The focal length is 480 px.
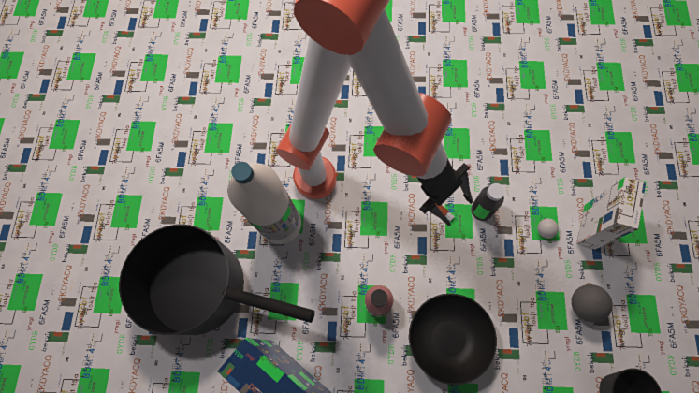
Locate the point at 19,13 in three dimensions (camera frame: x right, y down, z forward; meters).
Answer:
(-0.824, -0.457, 1.217)

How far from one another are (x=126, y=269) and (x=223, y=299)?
0.639 ft

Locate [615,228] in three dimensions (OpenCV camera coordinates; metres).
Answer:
(0.469, 0.057, 0.830)

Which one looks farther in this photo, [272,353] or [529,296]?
[529,296]

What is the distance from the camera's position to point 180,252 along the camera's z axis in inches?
39.41

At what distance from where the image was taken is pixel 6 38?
119.5 centimetres

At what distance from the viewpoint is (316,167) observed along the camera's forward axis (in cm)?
91.1

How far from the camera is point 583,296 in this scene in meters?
0.877

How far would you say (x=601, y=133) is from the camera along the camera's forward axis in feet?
3.408

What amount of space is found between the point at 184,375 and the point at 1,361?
0.367 metres

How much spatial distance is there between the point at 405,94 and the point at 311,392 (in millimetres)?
491

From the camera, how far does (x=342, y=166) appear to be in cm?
104.6

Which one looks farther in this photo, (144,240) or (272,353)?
(144,240)

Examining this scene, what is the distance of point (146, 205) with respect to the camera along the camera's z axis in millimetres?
1041

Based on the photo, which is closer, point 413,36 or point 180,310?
point 180,310

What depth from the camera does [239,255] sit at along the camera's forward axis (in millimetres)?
996

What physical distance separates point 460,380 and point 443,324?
11.0 cm
